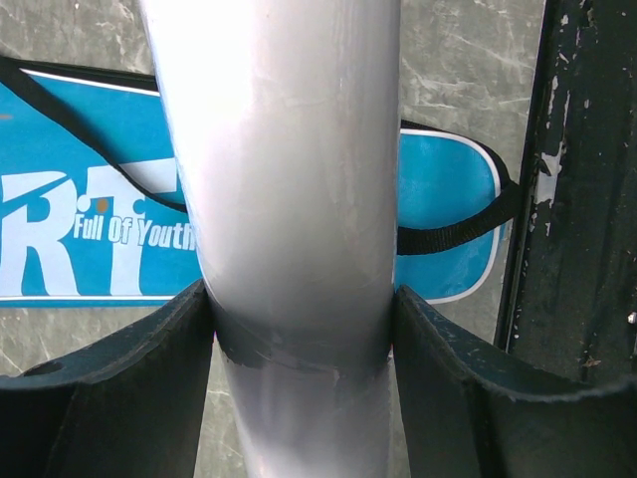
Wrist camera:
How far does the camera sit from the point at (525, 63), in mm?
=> 258 millimeters
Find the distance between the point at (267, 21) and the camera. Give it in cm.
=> 8.4 centimeters
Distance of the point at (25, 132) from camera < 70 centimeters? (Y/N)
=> Y
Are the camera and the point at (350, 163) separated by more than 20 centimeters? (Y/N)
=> N
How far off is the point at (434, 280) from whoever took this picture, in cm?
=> 24.9 centimeters
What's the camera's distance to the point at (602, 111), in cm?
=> 24.3 centimeters
